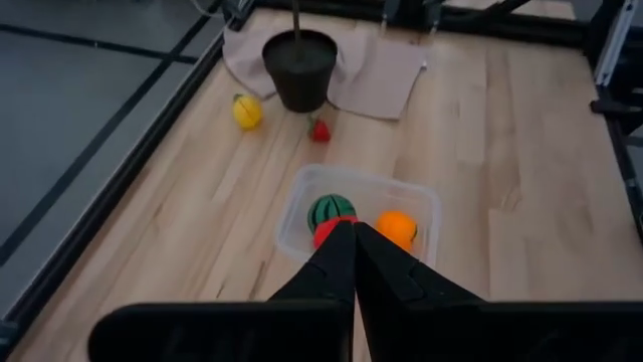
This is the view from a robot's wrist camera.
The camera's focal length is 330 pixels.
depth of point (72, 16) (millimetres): 2290
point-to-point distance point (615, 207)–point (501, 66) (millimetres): 326
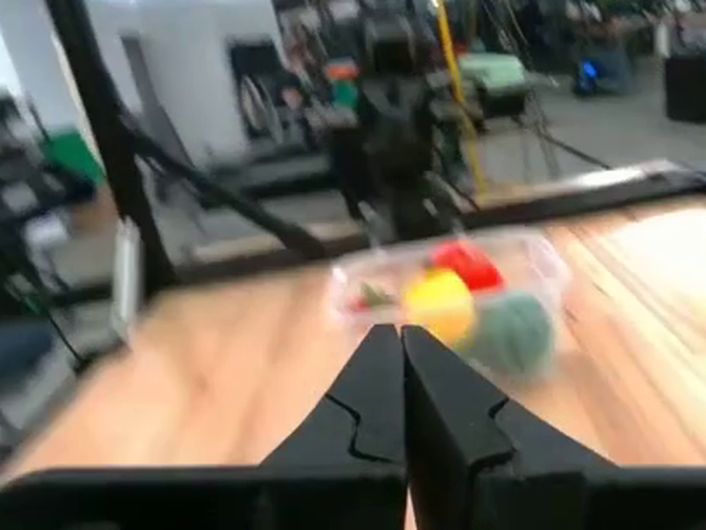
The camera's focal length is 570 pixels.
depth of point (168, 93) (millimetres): 5089
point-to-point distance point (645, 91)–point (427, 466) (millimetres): 6122
